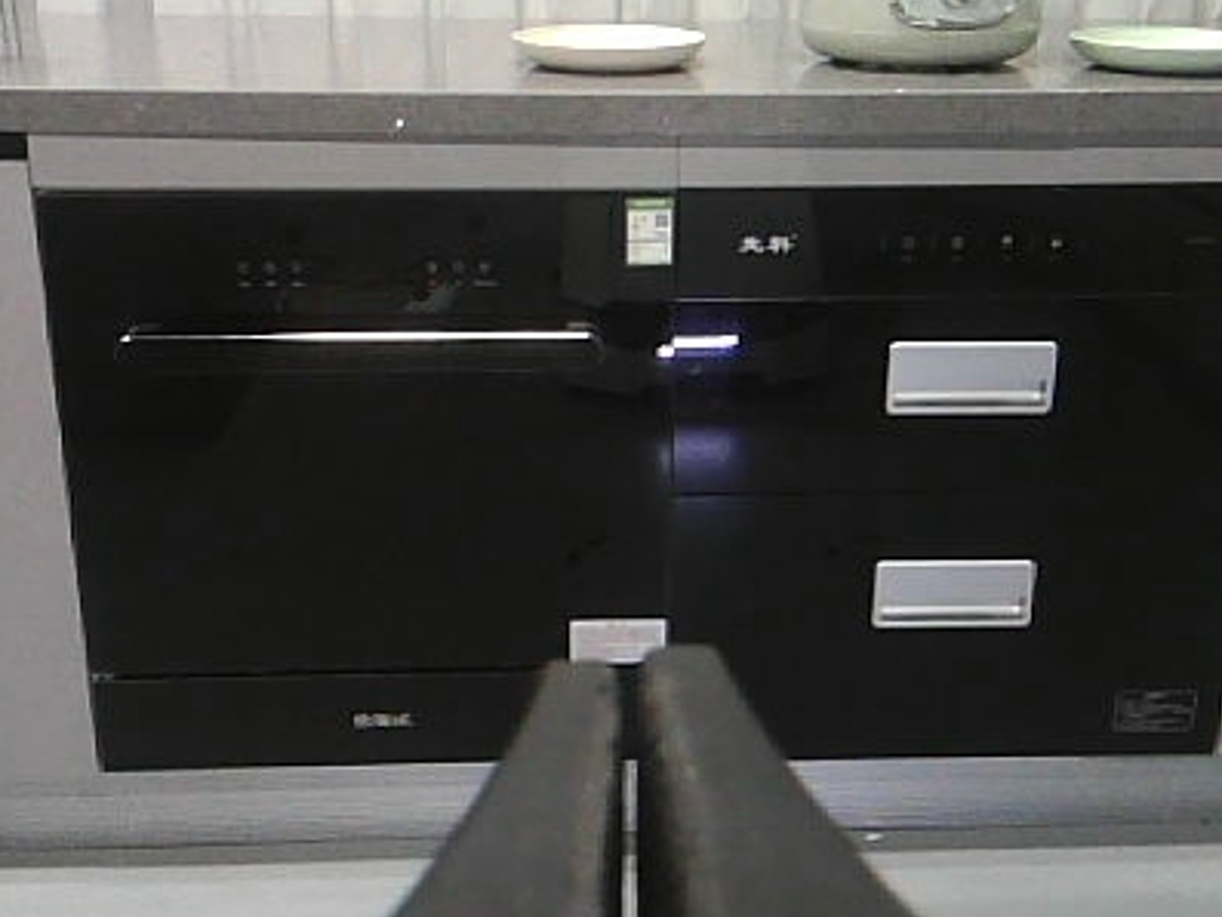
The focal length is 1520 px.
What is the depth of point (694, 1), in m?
1.988
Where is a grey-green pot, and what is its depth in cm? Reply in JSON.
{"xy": [924, 1], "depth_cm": 144.8}
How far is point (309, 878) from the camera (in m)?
1.598
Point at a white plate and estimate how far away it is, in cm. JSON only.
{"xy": [611, 44], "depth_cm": 160.0}
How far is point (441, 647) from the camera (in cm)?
156.1
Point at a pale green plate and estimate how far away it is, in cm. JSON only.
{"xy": [1171, 50], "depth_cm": 145.4}
